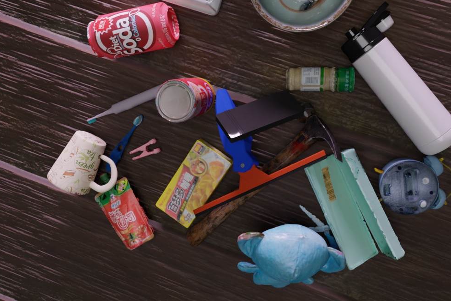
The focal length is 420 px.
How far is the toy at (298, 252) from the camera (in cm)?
71.9
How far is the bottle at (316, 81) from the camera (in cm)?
69.2
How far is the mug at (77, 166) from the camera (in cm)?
77.8
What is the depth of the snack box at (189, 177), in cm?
77.1
